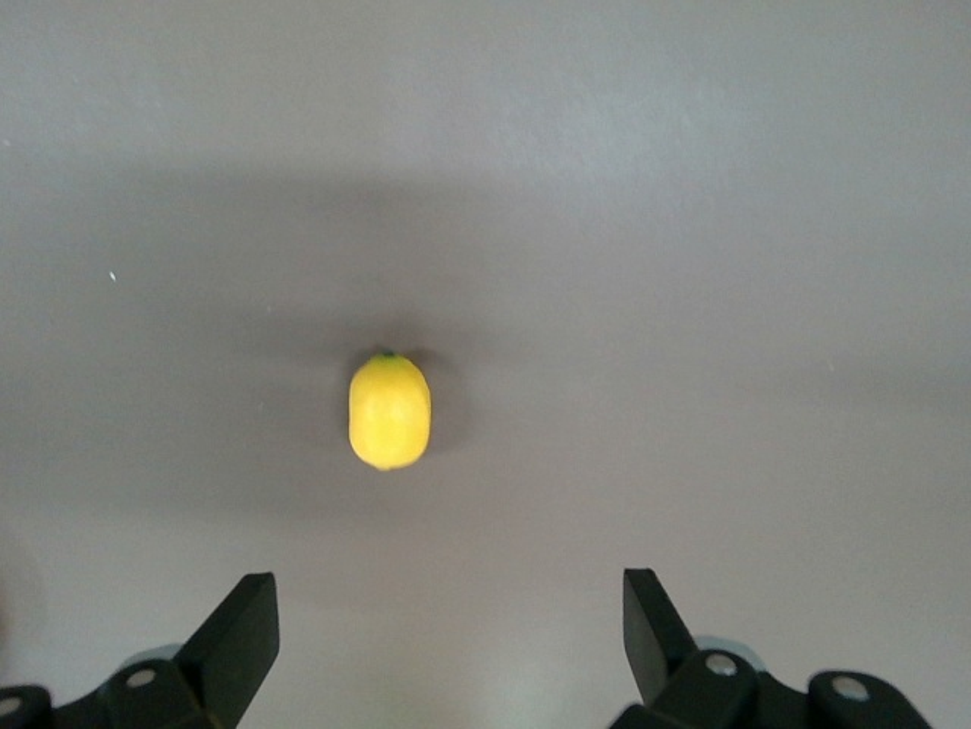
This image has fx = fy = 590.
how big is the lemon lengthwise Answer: about 0.090 metres
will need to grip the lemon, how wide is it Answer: about 0.059 metres
